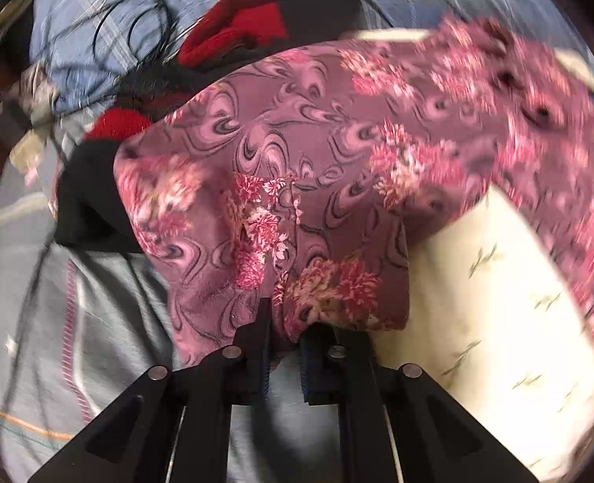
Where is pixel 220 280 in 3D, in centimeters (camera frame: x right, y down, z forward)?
(-3.6, 1.9, 11.1)

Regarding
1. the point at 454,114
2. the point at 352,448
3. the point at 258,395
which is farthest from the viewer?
the point at 454,114

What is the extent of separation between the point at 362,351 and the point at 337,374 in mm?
12

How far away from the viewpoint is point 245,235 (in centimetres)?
11.7

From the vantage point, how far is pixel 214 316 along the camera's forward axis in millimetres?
110

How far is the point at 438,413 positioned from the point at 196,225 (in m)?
0.12

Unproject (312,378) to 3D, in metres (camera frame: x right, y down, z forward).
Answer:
(0.005, 0.044, 0.070)

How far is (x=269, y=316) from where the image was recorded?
0.314 ft

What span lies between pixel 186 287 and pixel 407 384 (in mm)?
106

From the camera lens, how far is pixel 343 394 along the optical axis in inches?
2.41

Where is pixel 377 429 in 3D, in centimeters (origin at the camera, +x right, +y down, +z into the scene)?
(2.1, 4.7, 4.5)

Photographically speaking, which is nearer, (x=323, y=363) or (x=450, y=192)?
(x=323, y=363)

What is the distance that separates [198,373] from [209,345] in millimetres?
48

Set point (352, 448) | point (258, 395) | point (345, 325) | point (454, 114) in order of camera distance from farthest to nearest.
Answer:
1. point (454, 114)
2. point (345, 325)
3. point (258, 395)
4. point (352, 448)

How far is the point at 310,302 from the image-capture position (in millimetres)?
92

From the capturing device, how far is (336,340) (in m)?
0.08

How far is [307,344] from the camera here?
0.08 meters

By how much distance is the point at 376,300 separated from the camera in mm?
90

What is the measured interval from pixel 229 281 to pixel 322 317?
1.94 inches

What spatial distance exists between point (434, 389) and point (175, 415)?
83mm

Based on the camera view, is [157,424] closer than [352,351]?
Yes

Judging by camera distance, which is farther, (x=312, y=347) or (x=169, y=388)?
(x=312, y=347)

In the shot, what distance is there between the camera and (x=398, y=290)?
90 mm
